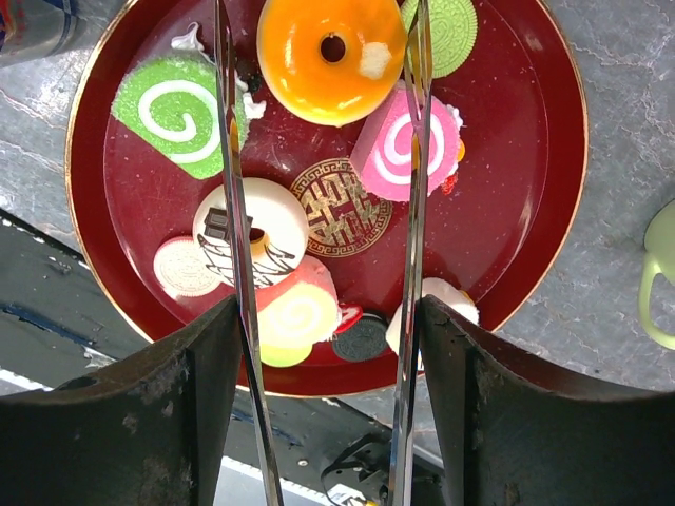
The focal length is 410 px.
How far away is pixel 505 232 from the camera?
0.29 metres

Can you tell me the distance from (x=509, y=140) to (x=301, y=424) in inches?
11.56

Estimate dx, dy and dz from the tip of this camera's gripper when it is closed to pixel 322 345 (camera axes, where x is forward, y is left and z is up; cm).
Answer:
(17.8, 0.9, -5.4)

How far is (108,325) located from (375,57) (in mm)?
252

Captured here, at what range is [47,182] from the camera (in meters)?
0.24

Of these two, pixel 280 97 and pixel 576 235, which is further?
pixel 576 235

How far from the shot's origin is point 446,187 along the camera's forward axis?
26.4cm

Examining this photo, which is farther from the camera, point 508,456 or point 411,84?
point 411,84

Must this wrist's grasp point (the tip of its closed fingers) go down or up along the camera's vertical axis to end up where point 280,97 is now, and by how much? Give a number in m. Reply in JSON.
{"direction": "up", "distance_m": 0.093}

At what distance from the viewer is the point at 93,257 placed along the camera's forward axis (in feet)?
0.78

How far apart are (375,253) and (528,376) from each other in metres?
0.21

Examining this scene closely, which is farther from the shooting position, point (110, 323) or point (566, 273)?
point (566, 273)

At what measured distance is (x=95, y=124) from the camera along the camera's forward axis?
0.689 feet

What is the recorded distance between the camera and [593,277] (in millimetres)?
334

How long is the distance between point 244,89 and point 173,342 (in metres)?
0.14

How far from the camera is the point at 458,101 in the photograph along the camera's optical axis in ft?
0.79

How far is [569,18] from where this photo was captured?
0.748 feet

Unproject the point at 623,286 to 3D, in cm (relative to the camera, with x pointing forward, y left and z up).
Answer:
(34.4, -24.2, -2.7)

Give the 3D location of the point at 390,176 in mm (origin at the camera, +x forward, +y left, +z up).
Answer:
(221, -29, 42)

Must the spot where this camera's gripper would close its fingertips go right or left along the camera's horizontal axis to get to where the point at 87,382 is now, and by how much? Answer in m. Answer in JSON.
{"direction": "left", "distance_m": 0.044}

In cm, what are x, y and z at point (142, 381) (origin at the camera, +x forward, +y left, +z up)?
(7.5, 3.5, -2.3)

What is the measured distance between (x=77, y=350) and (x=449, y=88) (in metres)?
0.31

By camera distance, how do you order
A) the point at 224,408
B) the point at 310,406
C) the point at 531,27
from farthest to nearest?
the point at 310,406 > the point at 531,27 > the point at 224,408

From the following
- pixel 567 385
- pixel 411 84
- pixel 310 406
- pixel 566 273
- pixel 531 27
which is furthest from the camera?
pixel 310 406

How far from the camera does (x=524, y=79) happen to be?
238 mm

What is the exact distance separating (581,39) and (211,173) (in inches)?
8.73

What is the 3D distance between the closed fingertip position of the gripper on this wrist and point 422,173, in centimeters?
5.9
